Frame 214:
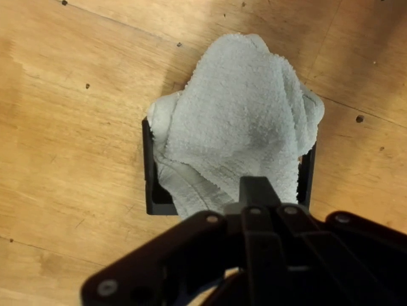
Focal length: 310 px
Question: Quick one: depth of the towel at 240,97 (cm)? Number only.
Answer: 21.1

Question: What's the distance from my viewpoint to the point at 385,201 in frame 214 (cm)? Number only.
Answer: 40.4

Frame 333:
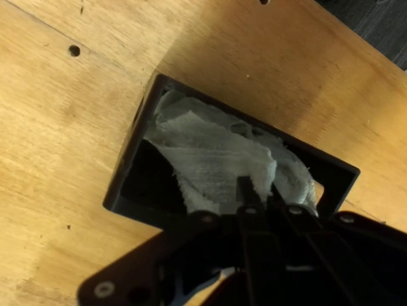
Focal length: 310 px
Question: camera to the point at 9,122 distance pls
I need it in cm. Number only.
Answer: 27.3

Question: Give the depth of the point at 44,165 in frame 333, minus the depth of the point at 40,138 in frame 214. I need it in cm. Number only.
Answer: -8.2

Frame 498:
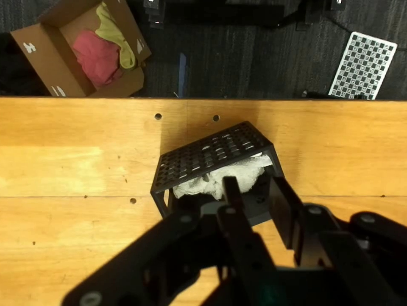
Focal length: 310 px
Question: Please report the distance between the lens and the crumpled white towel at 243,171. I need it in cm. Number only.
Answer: 36.0

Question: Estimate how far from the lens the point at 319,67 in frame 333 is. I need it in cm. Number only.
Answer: 30.5

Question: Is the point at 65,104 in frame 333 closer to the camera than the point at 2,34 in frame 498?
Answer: Yes.

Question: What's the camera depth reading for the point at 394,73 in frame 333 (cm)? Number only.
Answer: 32.0

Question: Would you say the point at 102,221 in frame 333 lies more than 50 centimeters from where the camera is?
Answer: No.

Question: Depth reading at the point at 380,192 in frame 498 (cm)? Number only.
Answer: 47.9

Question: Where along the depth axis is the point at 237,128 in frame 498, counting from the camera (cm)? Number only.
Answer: 41.7

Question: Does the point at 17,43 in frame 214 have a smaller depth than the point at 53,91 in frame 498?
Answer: Yes.

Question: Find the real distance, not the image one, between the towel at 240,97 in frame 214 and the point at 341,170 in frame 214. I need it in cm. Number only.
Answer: 23.8

